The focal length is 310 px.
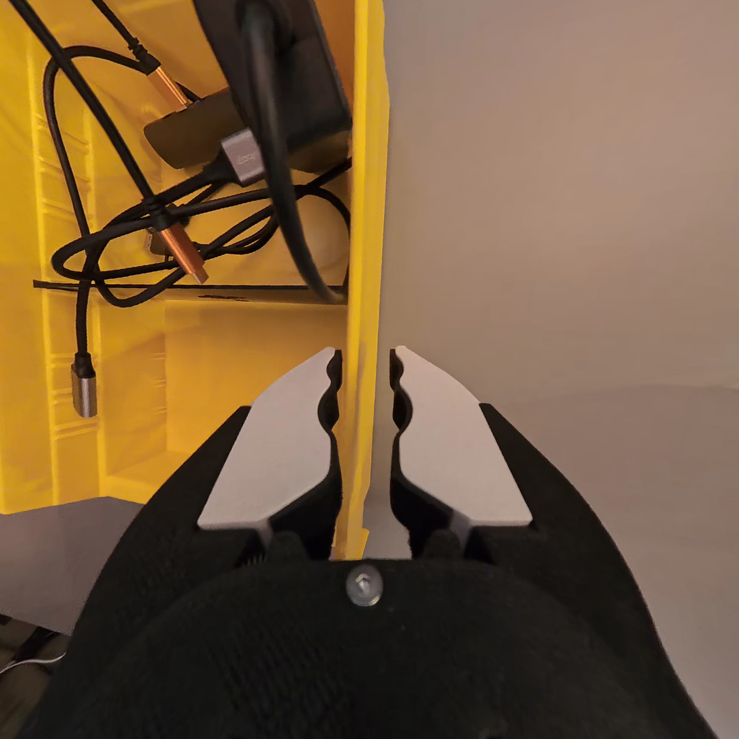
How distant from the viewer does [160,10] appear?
0.16 metres

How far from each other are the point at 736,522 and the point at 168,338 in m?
0.41

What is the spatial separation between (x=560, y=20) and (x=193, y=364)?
33.1 cm

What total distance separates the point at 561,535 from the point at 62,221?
0.958ft

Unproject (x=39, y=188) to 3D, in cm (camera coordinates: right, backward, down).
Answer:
(-19.4, -18.2, -10.7)

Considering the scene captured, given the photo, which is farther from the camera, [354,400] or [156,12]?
[156,12]

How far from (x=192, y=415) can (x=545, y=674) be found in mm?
280

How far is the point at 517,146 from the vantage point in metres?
0.19

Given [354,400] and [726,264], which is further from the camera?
[726,264]

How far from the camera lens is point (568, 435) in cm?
19.7

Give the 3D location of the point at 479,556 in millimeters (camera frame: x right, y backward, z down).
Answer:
(22, -62, 37)

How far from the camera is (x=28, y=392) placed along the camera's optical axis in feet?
0.60

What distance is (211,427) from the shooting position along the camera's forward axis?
0.846 feet

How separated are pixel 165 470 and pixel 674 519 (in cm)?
34.8

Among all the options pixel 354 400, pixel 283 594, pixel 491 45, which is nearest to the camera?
pixel 283 594

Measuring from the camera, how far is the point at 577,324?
19.0 centimetres

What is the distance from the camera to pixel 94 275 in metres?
0.17

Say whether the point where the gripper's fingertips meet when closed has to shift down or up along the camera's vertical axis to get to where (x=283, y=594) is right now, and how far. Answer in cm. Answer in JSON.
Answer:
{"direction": "down", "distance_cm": 4.2}

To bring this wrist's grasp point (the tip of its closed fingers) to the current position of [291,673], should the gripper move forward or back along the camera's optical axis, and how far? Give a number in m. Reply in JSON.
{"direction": "back", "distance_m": 0.104}

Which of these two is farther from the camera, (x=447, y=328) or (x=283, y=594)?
(x=447, y=328)

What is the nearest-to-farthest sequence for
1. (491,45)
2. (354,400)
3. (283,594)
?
(283,594) < (354,400) < (491,45)

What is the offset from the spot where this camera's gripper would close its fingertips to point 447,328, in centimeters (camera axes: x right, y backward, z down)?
(5.4, -6.4, -2.1)

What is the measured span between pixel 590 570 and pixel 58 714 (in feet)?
0.27

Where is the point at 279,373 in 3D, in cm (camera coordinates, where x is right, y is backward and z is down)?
(-6.9, -23.8, 0.3)

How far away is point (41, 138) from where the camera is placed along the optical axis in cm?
18.1

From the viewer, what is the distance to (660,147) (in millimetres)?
172

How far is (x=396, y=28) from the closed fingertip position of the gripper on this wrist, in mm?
218
